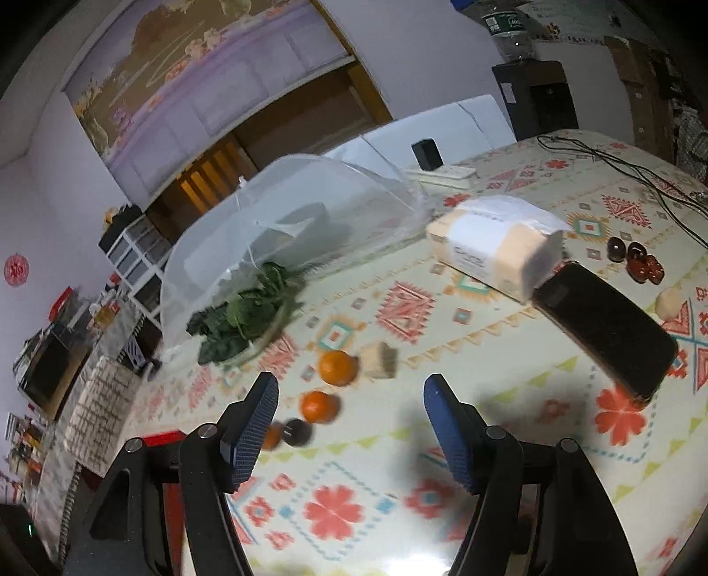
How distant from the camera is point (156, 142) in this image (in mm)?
1017

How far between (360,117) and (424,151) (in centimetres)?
99.2

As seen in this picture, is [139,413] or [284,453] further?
[139,413]

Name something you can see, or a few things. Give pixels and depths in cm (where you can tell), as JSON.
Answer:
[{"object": "dark round fruit", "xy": [298, 432], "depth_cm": 23.4}, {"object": "red tray", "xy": [166, 440]}, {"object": "black phone", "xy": [606, 330]}, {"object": "mesh food cover", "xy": [310, 213]}, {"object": "tissue pack", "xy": [496, 246], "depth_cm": 22.3}, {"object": "pale block", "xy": [379, 360], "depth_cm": 24.0}]

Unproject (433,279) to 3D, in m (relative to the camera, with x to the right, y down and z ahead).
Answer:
(0.102, -0.032, 0.321)

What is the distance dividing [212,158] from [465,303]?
1.618 metres

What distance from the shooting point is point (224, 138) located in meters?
1.199

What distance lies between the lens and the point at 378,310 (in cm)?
33.0

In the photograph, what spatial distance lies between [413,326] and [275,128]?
1.412 metres

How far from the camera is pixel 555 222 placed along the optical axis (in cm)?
19.5

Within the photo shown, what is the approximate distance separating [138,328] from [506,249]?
1892 millimetres

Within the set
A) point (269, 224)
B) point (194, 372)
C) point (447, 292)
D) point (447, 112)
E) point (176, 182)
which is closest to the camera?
point (447, 292)

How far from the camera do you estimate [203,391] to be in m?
0.393

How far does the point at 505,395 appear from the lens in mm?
183

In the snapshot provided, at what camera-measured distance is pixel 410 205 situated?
0.371 m

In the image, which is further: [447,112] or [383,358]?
[447,112]

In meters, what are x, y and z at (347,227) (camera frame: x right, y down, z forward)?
(-0.004, -0.124, 0.421)

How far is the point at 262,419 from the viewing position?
0.295ft
